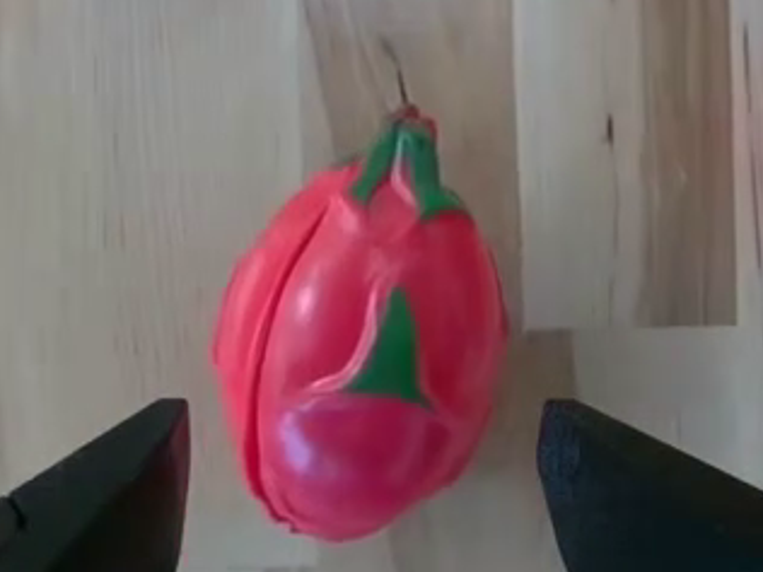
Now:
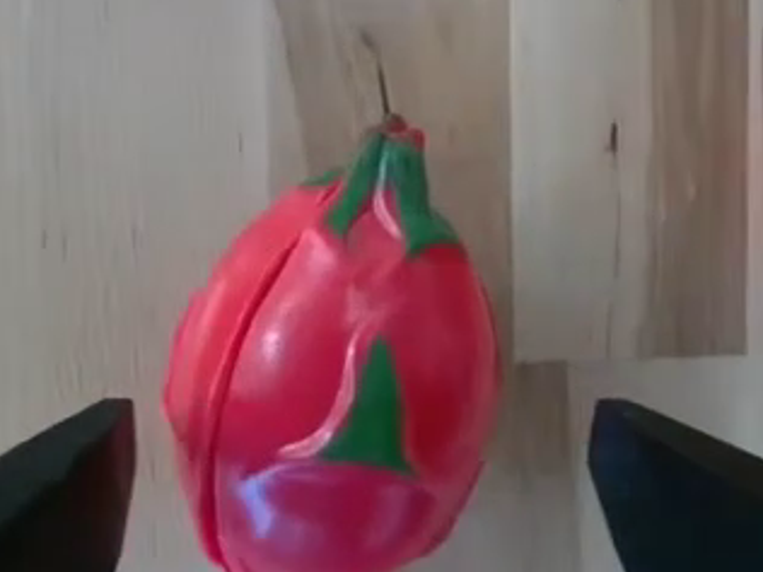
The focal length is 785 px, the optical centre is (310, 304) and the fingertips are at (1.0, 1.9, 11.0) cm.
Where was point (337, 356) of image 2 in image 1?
[361, 304]
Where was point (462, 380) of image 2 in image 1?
[471, 326]
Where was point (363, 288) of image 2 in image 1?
[382, 247]
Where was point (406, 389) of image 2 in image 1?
[421, 332]
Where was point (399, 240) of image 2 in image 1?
[413, 206]
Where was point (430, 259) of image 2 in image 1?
[441, 223]
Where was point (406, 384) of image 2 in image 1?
[421, 328]
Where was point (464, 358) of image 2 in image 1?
[473, 307]
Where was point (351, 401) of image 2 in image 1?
[373, 341]
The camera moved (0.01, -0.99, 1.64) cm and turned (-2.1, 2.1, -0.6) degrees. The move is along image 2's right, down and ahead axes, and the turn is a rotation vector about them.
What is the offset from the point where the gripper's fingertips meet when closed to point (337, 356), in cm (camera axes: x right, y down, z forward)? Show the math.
Match in image 1: (361, 304)
Lens distortion: small
Without the rotation = (361, 304) rotated by (2.1, -2.1, 0.6) degrees = (332, 276)
Parallax in y = 276 - 356 = -80 px
Pixels from centre = 276 - 304 = -28 px
Depth = (focal length * move down - pixels from centre * move ahead) / parallax = (785 * (-0.99) - (-28) * 1.64) / (-80) = (-777.15 - (-45.92)) / (-80) = -731.23 / (-80) = 9.1 cm
Right of the camera = (x - centre x) * depth / focal length = (337 - 310) * 9.1 / 785 = 0.3 cm
Down from the camera = (y - centre y) * depth / focal length = (356 - 304) * 9.1 / 785 = 0.6 cm
From the fingertips = (right, down, depth) - fingertips = (0.3, 0.6, 9.1) - (1.0, 1.9, 11.0) = (-0.7, -1.3, -1.9) cm
If I closed now, would that point be between the fingertips? no
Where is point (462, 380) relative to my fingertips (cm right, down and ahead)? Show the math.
Match in image 1: (471, 326)
Lens distortion: small
Without the rotation = (471, 326) rotated by (2.1, -2.1, 0.6) degrees = (441, 299)
Parallax in y = 299 - 380 = -81 px
Pixels from centre = 299 - 304 = -5 px
Depth = (focal length * move down - pixels from centre * move ahead) / parallax = (785 * (-0.99) - (-5) * 1.64) / (-81) = (-777.15 - (-8.2)) / (-81) = -768.95 / (-81) = 9.5 cm
Right of the camera = (x - centre x) * depth / focal length = (462 - 310) * 9.5 / 785 = 1.8 cm
Down from the camera = (y - centre y) * depth / focal length = (380 - 304) * 9.5 / 785 = 0.9 cm
From the fingertips = (right, down, depth) - fingertips = (1.8, 0.9, 9.5) - (1.0, 1.9, 11.0) = (0.8, -1.0, -1.5) cm
If I closed now, would that point be between the fingertips? maybe
